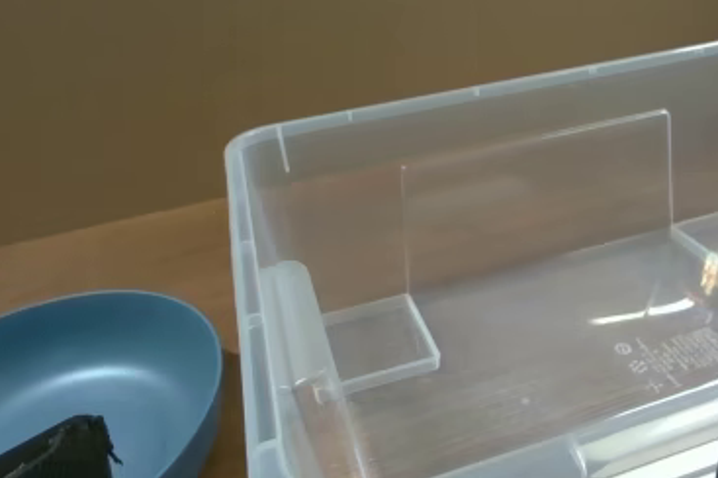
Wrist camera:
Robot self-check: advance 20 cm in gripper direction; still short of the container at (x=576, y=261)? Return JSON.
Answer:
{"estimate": true}
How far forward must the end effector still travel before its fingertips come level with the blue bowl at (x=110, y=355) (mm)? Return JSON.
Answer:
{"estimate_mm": 243}
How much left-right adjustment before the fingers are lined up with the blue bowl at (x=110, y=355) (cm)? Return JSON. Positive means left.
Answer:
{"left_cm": 19.0}
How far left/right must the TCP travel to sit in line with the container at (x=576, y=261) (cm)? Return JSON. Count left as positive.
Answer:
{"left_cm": -11.1}
